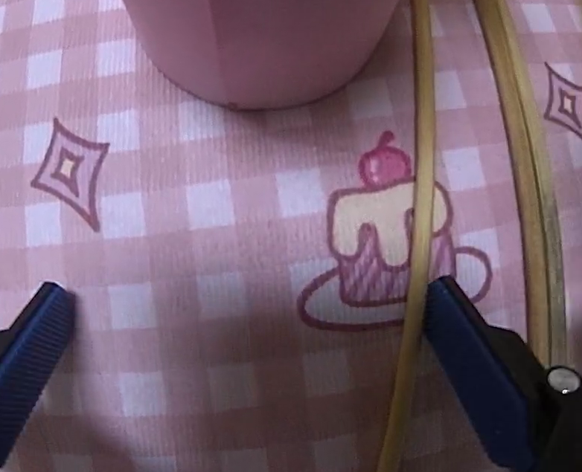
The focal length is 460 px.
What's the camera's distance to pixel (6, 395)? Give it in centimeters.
7.6

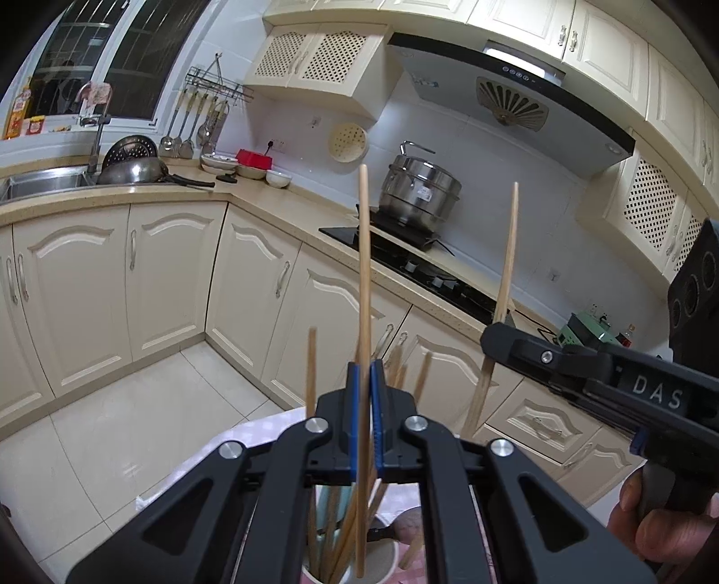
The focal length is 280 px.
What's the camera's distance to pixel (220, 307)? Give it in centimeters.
113.2

